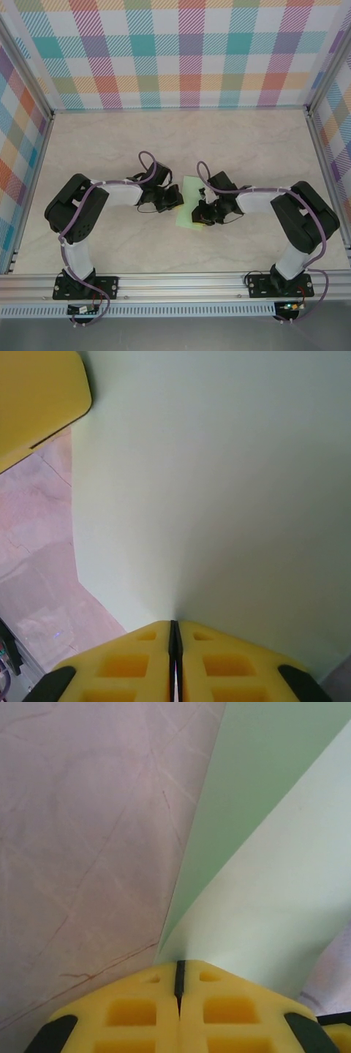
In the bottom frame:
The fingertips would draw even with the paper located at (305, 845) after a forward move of 35mm.
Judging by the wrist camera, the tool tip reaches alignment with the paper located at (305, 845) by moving up.
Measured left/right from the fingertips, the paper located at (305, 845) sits 44mm to the right.
